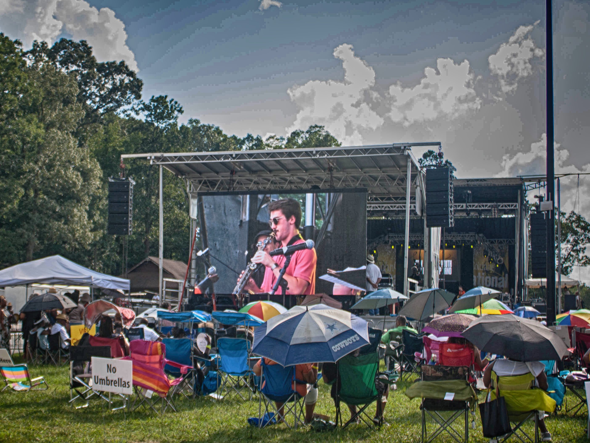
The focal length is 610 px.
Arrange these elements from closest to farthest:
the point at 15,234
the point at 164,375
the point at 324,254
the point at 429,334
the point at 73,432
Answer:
the point at 73,432, the point at 164,375, the point at 429,334, the point at 324,254, the point at 15,234

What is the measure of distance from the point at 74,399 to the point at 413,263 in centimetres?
2317

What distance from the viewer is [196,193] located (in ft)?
71.0

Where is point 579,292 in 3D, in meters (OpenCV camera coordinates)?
(16.49, 4.12, 36.25)

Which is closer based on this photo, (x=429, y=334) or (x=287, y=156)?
(x=429, y=334)

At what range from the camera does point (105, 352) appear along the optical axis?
322 inches

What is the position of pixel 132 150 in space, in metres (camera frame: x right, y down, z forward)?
(-10.88, -4.74, 40.42)

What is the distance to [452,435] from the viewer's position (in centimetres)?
647

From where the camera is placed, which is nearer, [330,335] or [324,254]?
[330,335]

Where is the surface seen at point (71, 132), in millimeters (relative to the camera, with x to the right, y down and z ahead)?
(-13732, -5491, 36907)

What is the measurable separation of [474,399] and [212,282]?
46.4 feet

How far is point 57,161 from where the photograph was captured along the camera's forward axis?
103 ft

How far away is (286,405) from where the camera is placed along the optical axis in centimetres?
839

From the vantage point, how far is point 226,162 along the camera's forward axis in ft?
67.1

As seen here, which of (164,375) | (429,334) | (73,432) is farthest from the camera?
(429,334)

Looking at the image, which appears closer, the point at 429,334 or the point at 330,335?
the point at 330,335

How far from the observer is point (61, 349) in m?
12.8

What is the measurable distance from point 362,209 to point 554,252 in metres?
8.67

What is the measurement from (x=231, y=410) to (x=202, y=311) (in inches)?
358

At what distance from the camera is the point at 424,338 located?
968 cm

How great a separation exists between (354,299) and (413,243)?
10.0 meters

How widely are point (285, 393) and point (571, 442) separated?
10.0ft

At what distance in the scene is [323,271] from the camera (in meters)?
19.1
